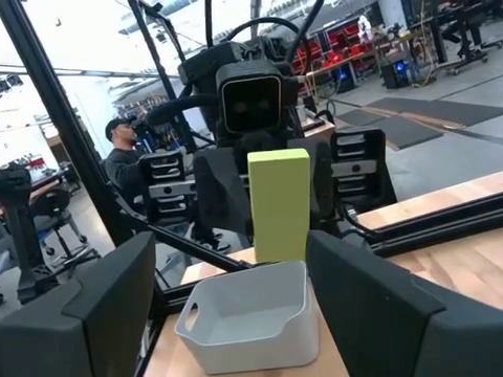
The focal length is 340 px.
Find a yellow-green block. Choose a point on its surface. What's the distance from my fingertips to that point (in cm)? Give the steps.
Where the fingertips would meet: at (236, 242), depth ≈ 10.9 cm
Yellow-green block: at (279, 167), depth ≈ 16.7 cm
Ahead = object depth - fingertip depth = 16.7 - 10.9 = 5.8 cm
Right of the fingertips ≈ 2.6 cm
Down from the fingertips ≈ -2.7 cm
Straight-line distance = √(ahead² + right² + down²) = √(5.8² + 2.6² + (-2.7)²) = 6.9 cm
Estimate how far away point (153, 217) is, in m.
0.283
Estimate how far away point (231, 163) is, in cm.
24.3
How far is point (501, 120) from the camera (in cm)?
304.0
